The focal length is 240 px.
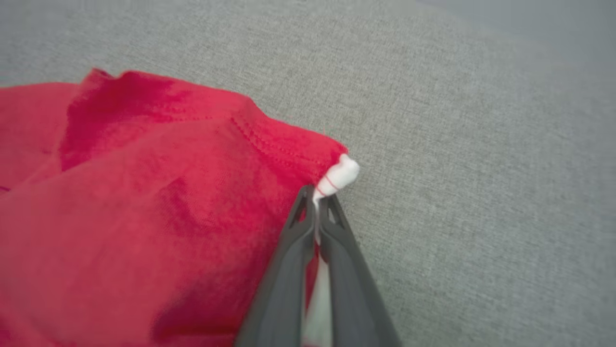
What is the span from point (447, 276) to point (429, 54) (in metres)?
0.134

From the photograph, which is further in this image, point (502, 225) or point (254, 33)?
point (254, 33)

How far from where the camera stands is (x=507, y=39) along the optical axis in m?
0.166

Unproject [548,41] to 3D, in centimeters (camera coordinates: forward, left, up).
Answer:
(17.0, -18.2, 9.9)

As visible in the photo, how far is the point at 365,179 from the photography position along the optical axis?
12.4 centimetres

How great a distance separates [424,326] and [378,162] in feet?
0.258

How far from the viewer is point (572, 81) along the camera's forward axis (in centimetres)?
15.4

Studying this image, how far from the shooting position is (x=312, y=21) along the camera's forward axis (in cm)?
16.1

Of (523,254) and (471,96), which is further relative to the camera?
(471,96)

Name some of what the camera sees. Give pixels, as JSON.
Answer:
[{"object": "garment", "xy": [144, 192]}]

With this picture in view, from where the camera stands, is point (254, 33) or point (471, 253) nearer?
point (471, 253)

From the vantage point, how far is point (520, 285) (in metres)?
0.109

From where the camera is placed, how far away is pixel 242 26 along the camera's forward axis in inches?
6.22

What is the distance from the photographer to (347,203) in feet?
0.394

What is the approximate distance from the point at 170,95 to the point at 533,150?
0.204m

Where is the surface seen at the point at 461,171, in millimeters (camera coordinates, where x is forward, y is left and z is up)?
(126, -82, 1)

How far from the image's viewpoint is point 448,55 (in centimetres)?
15.5

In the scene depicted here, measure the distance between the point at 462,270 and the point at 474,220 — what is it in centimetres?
2.6
